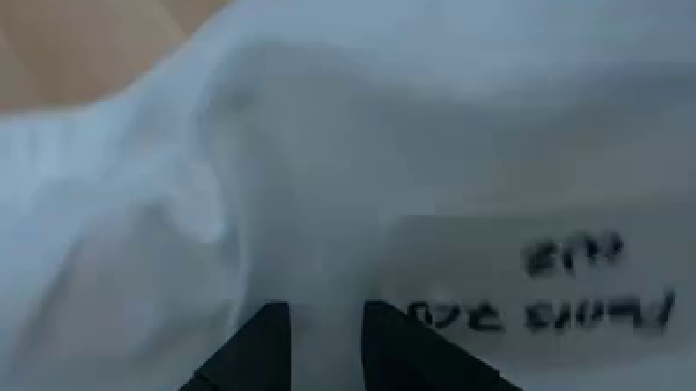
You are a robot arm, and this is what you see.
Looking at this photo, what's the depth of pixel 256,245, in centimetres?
Around 11.5 cm.

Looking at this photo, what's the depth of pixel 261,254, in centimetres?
Around 11.5 cm.

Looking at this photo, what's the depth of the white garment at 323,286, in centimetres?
Around 11.3 cm.

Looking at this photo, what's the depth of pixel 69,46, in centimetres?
Around 15.8 cm.

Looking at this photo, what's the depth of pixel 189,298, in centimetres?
Around 12.4 cm.

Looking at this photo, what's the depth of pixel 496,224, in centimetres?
Around 11.2 cm.

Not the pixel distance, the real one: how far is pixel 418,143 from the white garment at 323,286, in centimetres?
Around 3.3 cm, point to point.

